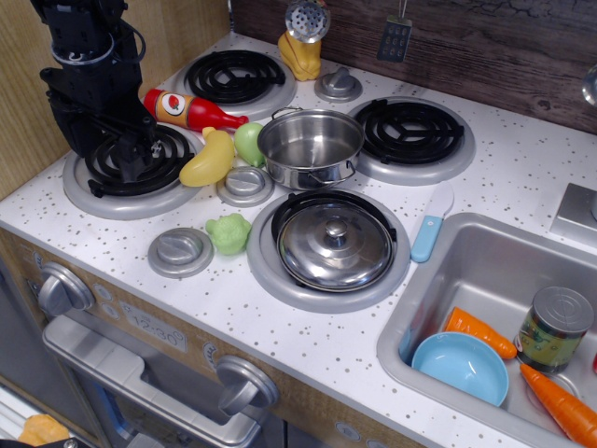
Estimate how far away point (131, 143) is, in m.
0.405
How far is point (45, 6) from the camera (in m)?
0.340
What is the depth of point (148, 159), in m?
0.449
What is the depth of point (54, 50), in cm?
36.5
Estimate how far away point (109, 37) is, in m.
0.378
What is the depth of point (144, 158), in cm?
44.5
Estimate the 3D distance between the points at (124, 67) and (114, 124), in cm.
4.3
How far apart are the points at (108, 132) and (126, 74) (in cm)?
4.7
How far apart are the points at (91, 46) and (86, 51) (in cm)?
0.7
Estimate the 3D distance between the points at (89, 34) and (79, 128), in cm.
11.2
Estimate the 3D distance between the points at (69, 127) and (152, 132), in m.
0.069
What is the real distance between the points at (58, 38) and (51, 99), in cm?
7.7
